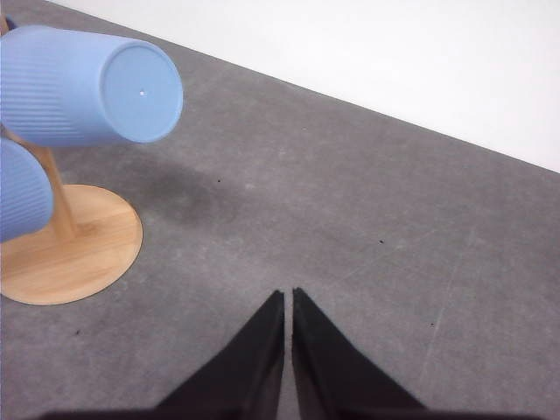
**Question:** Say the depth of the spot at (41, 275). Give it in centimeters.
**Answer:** 38.3 cm

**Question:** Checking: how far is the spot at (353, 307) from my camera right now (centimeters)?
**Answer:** 43.3 cm

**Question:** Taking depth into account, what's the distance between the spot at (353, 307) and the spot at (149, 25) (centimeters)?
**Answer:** 63.1 cm

